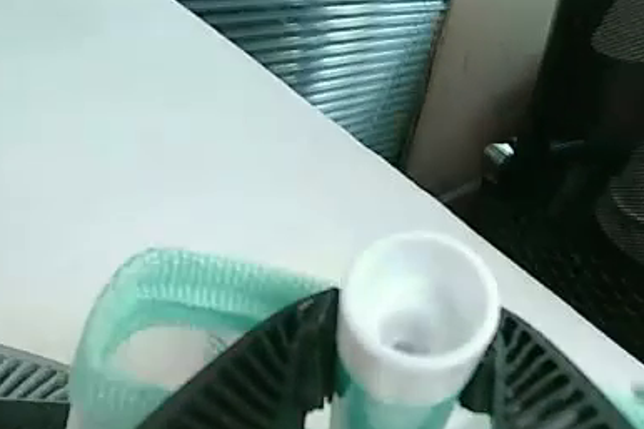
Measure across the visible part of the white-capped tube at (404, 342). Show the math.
Actual size ≈ 2.3 cm
Edge pixels: (339, 310), (470, 375)
Size in pixels = √((470 − 339)² + (375 − 310)²) = 146 px
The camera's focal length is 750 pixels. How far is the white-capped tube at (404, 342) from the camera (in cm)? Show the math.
Distance from the camera = focal length × actual size / size in pixels = 750 × 2.3 / 146 = 11.8 cm
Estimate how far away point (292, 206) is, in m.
0.431
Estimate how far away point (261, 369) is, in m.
0.106
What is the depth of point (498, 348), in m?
0.116
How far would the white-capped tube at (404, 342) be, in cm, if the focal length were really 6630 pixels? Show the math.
Distance from the camera = focal length × actual size / size in pixels = 6630 × 2.3 / 146 = 104.4 cm
